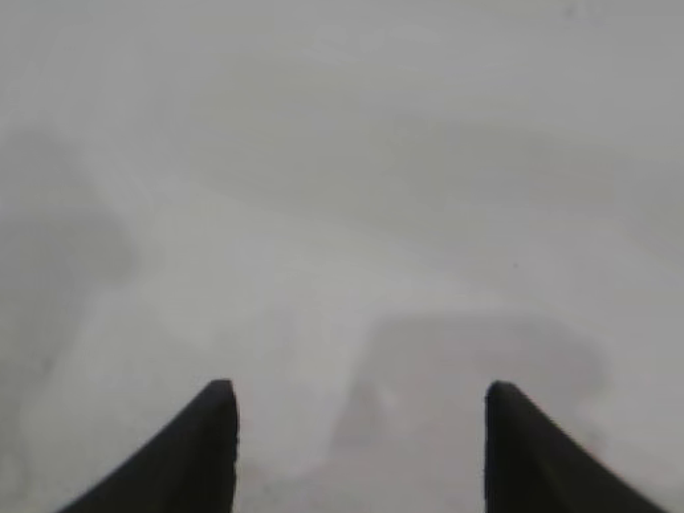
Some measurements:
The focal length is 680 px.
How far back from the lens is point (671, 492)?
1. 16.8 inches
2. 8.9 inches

2. 8.9 inches

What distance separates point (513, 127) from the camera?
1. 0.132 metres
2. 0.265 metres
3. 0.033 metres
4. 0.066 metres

2. 0.265 metres

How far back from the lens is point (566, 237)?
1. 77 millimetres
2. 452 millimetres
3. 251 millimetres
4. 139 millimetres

3. 251 millimetres

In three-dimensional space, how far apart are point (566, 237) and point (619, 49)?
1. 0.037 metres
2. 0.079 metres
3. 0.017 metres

2. 0.079 metres

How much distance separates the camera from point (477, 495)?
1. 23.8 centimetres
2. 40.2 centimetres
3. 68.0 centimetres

1. 23.8 centimetres

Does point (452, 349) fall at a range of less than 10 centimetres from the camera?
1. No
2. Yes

1. No

